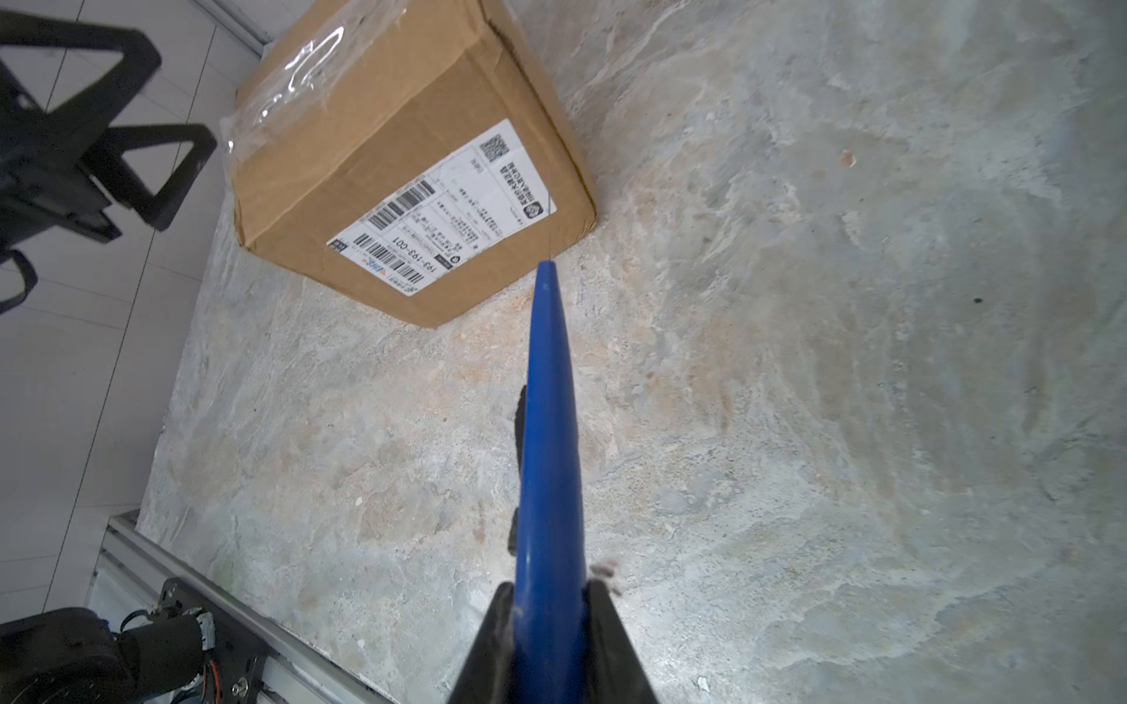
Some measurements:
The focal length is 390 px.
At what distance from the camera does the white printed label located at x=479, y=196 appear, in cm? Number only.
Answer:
24.0
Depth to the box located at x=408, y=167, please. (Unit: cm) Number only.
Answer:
20.8
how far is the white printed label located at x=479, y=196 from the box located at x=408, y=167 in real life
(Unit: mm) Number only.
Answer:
45
